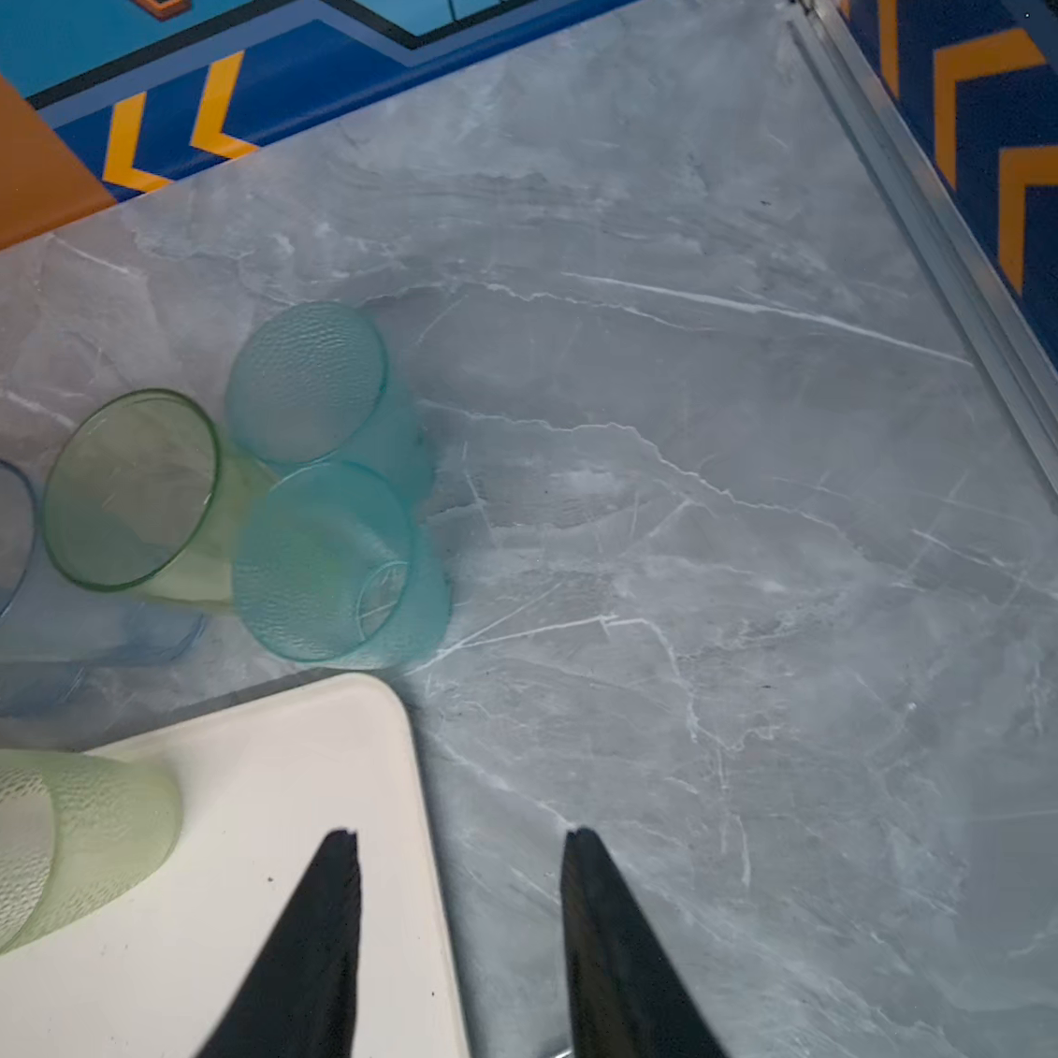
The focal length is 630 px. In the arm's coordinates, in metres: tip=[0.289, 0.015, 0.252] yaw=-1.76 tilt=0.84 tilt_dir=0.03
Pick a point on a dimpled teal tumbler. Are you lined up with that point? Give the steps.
Dimpled teal tumbler: at (319, 397)
Going straight down, the gripper lands at: (576, 782)
Error right in the picture ≈ -0.098 m
Error up in the picture ≈ 0.154 m
Picture right, in the arm's axes = (cos(yaw), sin(yaw)) = (cos(-1.76), sin(-1.76)) = (-0.188, -0.982)
Picture up, in the arm's axes = (-sin(yaw), cos(yaw)) = (0.982, -0.188)
Move = error right · picture right + error up · picture up = -0.098 · (-0.188, -0.982) + 0.154 · (0.982, -0.188) = (0.170, 0.067) m
Target = tip + move = (0.289, 0.015) + (0.170, 0.067) = (0.459, 0.082) m
Distance to move = √(0.170² + 0.067²) = 0.183 m
Lined up (within 0.02 m)? 0.183 ≥ 0.02, so no
